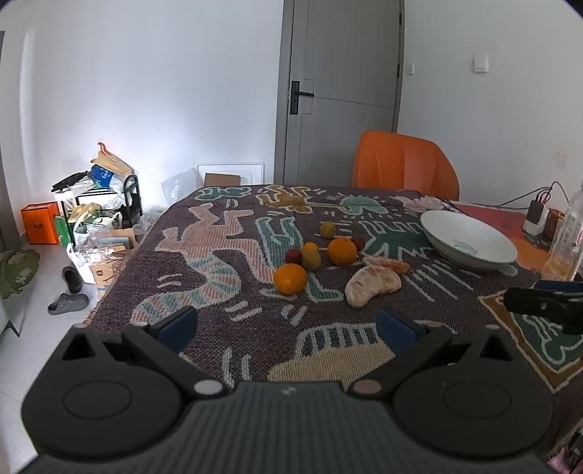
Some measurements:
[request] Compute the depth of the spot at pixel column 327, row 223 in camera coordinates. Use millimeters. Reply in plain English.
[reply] The range from the camera to the spot at pixel column 327, row 223 is 433 millimeters.
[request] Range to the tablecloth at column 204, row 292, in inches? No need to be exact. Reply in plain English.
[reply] The camera sees the tablecloth at column 204, row 292 at a depth of 12 inches.
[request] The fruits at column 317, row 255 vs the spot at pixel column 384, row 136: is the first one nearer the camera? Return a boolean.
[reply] true
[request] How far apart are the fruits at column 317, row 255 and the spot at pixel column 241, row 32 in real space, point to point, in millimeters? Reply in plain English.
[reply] The 3D distance between the fruits at column 317, row 255 and the spot at pixel column 241, row 32 comes to 1758 millimeters.
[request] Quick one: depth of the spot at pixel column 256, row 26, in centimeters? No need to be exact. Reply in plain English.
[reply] Seen from the camera, the spot at pixel column 256, row 26 lies at a depth of 135 centimeters.
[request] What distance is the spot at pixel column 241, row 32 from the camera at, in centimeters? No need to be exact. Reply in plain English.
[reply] The spot at pixel column 241, row 32 sits 136 centimeters from the camera.
